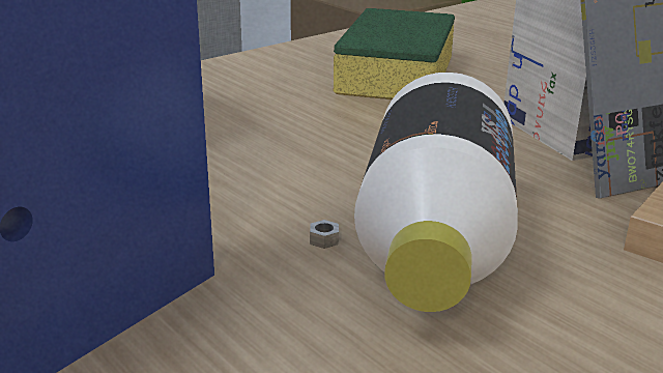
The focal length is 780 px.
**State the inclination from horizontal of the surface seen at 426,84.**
19 degrees.

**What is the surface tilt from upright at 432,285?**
0 degrees.

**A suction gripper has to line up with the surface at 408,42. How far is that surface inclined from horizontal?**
0 degrees.

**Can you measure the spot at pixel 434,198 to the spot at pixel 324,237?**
77 mm.

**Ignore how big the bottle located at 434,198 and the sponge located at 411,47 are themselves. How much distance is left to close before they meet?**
125 mm.

